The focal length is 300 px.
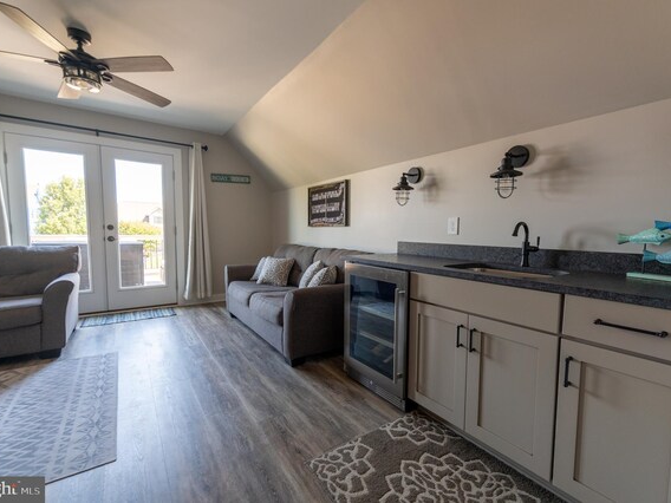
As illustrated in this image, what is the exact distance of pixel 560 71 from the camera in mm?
1491

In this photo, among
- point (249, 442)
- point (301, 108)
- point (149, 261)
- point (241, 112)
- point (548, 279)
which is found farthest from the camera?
point (149, 261)

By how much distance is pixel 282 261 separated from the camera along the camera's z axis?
3.68 metres

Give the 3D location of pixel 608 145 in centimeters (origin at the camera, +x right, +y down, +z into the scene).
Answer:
(140, -54, 152)

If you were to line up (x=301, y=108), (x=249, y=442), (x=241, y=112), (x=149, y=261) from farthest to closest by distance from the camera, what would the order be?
1. (x=149, y=261)
2. (x=241, y=112)
3. (x=301, y=108)
4. (x=249, y=442)

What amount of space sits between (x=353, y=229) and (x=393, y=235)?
63 cm

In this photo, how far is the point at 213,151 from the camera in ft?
14.9

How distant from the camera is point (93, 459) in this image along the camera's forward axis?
59.1 inches

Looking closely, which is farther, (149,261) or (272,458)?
(149,261)

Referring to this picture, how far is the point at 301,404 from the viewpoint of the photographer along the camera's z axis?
6.49 ft

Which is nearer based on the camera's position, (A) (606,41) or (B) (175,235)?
(A) (606,41)

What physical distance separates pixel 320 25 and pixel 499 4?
106 cm

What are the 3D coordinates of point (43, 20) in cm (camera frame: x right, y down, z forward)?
(-192, -152, 203)

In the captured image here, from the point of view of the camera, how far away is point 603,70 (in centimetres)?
139

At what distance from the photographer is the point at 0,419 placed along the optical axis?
5.90 ft

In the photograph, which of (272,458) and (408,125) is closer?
(272,458)

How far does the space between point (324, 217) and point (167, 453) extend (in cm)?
272

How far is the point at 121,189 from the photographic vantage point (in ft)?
13.0

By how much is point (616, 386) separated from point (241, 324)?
3.33 metres

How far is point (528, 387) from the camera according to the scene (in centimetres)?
130

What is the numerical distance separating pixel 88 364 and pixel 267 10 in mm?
2959

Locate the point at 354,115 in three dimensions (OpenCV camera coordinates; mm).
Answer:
(169, -1158, 2559)

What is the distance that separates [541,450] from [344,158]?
8.93ft
